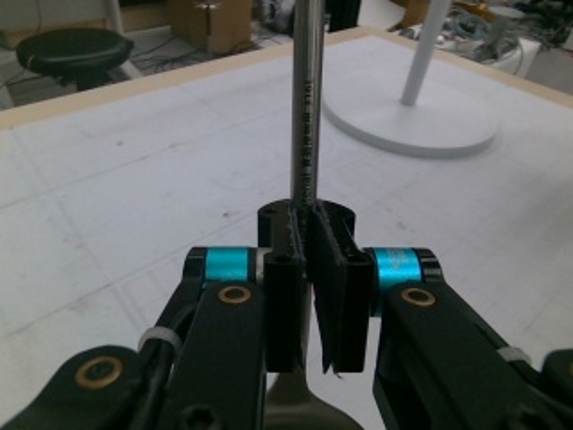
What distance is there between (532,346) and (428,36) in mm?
324

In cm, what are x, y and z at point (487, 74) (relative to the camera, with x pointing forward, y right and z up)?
(60.9, 30.7, 21.5)

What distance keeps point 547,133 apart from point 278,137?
1.062ft

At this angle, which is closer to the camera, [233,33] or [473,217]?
[473,217]

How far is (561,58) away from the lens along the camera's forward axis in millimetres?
2745

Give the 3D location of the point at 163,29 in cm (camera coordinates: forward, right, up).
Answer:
(255.6, -82.5, 124.5)

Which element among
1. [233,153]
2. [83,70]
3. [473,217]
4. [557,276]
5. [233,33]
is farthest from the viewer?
[233,33]

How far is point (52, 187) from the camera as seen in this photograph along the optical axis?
330 millimetres

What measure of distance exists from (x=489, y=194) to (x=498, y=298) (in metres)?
0.128

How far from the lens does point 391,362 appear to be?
73mm

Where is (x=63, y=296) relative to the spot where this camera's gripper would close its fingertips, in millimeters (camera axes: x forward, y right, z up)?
(136, -152, -47)

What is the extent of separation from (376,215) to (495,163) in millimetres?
168

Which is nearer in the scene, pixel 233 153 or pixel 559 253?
pixel 559 253

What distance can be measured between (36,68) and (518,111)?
1.162 meters

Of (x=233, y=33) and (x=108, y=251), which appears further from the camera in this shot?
(x=233, y=33)

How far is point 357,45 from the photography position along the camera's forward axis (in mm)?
659

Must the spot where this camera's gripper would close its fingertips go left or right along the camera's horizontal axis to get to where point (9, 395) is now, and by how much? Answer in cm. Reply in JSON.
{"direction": "left", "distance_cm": 15.4}

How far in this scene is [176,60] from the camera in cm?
220.2

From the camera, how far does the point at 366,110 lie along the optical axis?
0.462m

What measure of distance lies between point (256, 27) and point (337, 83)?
230.1 cm

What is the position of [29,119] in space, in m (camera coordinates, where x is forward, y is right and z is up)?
(0.410, -0.283, 0.105)

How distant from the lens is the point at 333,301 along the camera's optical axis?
0.082 m

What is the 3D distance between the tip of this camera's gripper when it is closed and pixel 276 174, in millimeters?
261

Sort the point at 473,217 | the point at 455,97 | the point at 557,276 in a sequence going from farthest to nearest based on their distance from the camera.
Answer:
the point at 455,97
the point at 473,217
the point at 557,276

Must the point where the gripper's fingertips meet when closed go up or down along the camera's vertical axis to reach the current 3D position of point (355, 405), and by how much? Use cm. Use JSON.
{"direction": "down", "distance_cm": 9.8}

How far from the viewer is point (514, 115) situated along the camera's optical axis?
0.506m

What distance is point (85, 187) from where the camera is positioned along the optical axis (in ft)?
1.096
